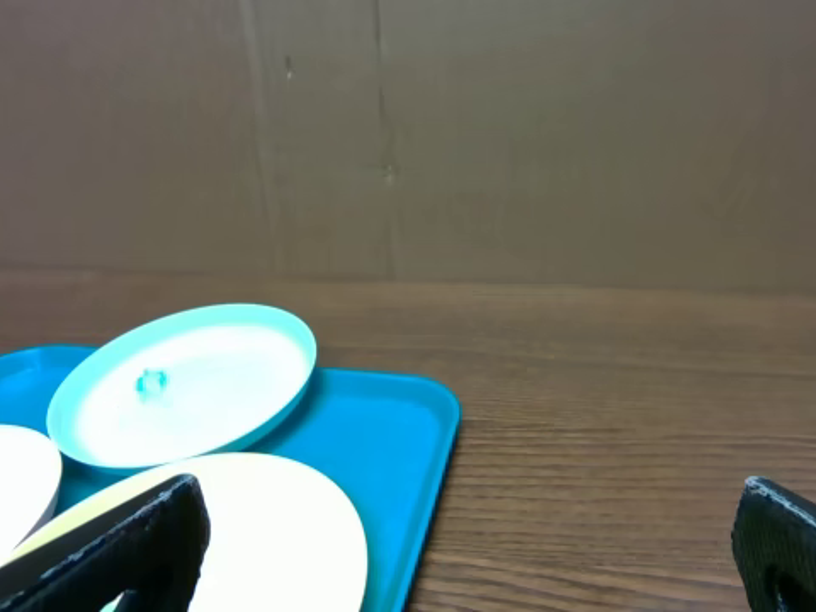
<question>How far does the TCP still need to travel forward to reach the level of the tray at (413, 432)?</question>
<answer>244 mm</answer>
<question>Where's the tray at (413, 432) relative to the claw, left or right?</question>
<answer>Left</answer>
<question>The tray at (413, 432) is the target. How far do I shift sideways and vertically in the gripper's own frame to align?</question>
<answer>40 mm left, 173 mm down</answer>
